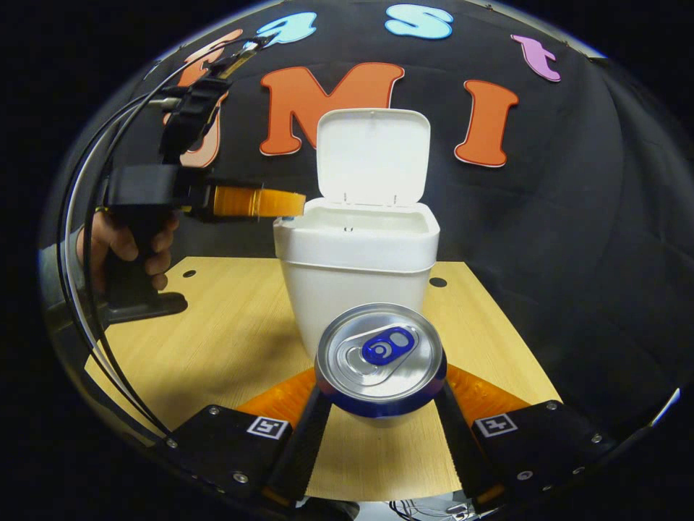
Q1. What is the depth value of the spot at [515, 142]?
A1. 41.6 cm

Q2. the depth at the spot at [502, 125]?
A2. 39.4 cm

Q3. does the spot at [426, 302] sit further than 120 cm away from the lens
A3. No

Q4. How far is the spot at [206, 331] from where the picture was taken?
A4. 45.8 cm

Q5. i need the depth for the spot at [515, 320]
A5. 66.9 cm

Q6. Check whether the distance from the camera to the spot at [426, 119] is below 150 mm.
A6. No

